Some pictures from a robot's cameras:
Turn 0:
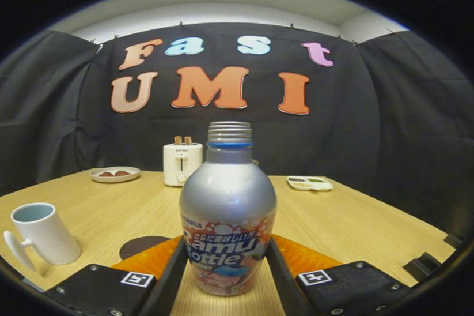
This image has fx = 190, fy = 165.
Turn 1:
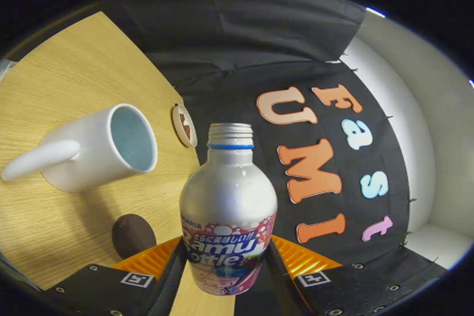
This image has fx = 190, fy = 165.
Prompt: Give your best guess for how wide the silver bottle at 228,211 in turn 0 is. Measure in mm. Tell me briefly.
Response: Best guess: 63 millimetres.

